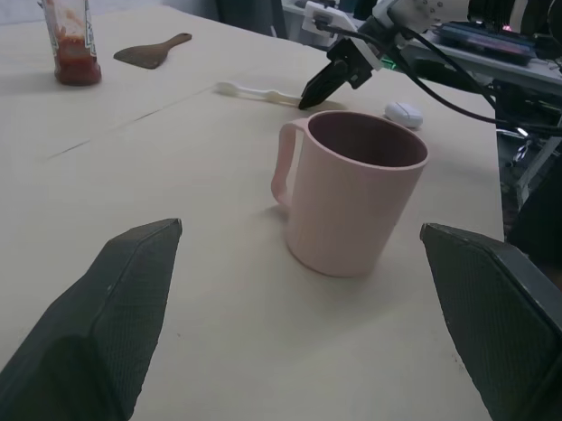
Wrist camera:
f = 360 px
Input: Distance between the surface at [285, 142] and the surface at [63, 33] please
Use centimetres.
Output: 31.6 cm
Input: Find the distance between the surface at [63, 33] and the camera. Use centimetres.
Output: 38.9 cm
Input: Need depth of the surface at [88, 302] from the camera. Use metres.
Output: 0.060 m
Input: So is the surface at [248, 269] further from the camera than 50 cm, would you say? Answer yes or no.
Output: no
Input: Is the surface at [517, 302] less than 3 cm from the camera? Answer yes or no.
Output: no
